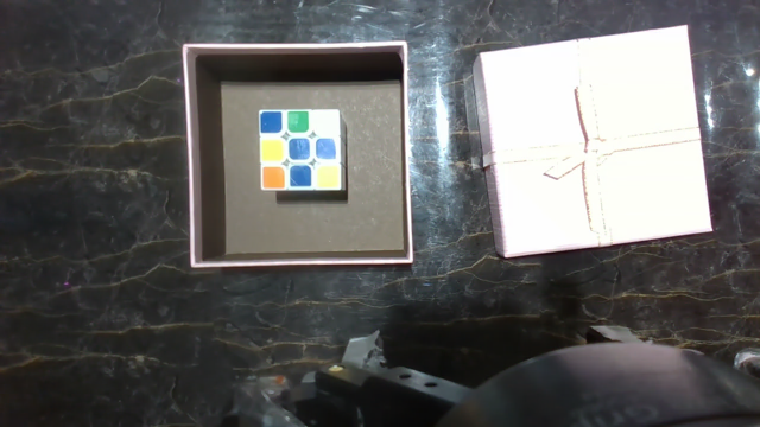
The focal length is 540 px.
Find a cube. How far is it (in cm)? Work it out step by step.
Pixel: (302, 134)
Opposite edges: (259, 150), (344, 150)
Span in pixels = 344 - 259 = 85 px
Actual span ~ 5.8 cm
Depth = focal length * actual span / span in pixels = 540 * 5.8 / 85 = 36.8 cm
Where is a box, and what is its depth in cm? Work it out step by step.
Pixel: (591, 142)
Opposite edges: (483, 156), (698, 129)
Span in pixels = sqrt((698 - 483)**2 + (156 - 129)**2) = 217 px
Actual span ~ 15.5 cm
Depth = focal length * actual span / span in pixels = 540 * 15.5 / 217 = 38.6 cm
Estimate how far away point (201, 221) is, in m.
0.37
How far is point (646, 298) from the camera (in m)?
0.42
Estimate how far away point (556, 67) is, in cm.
38.8
